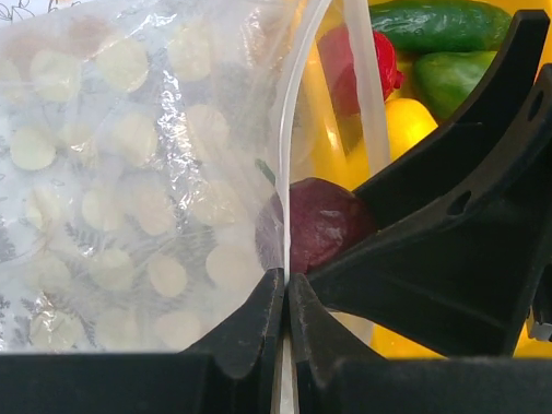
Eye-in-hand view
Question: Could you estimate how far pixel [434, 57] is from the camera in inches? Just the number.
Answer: 13.8

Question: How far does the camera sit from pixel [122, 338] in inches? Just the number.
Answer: 12.1

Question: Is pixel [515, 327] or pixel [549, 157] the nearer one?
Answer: pixel [549, 157]

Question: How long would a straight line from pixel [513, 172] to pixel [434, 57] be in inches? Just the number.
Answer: 10.9

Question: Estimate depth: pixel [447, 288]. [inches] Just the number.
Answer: 5.7

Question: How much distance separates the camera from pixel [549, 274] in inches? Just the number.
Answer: 5.3

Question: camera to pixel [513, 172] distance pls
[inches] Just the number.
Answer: 4.2

